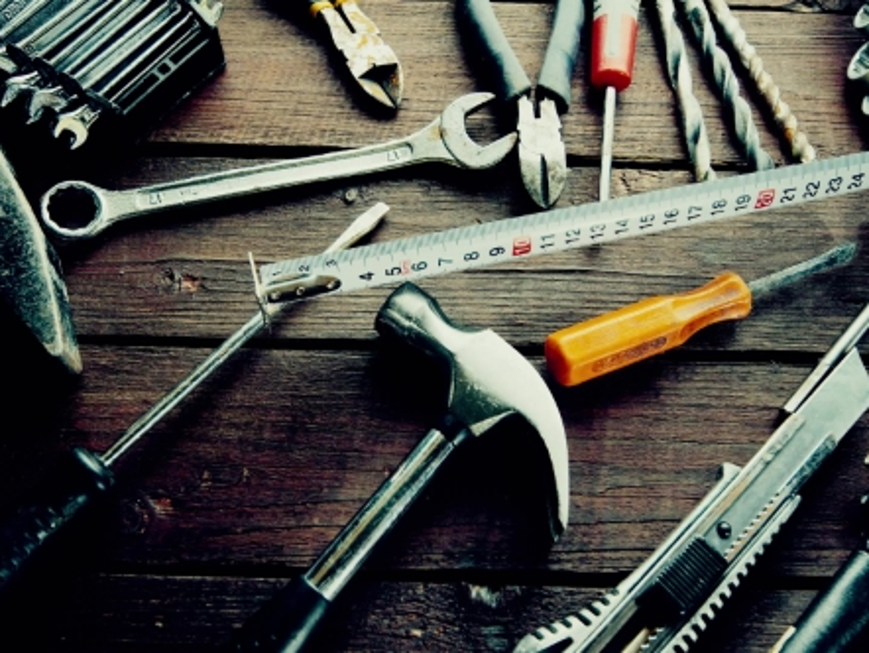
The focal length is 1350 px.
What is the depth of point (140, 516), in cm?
53.5
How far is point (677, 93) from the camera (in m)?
0.591
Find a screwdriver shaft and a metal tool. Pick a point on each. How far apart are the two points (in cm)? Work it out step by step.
Screwdriver shaft: at (606, 146), depth ≈ 57.6 cm
Metal tool: at (274, 176), depth ≈ 56.5 cm
Gap in the image plane ≈ 14.2 cm
Depth gap = 57.6 − 56.5 = 1.1 cm
Straight-line distance = √(gap in the image plane² + depth gap²) = √(14.2² + 1.1²) = 14.2 cm
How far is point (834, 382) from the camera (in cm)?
54.6
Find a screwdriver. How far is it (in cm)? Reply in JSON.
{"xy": [669, 321], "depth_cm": 53.6}
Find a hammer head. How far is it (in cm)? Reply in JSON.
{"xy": [0, 227], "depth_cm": 50.9}
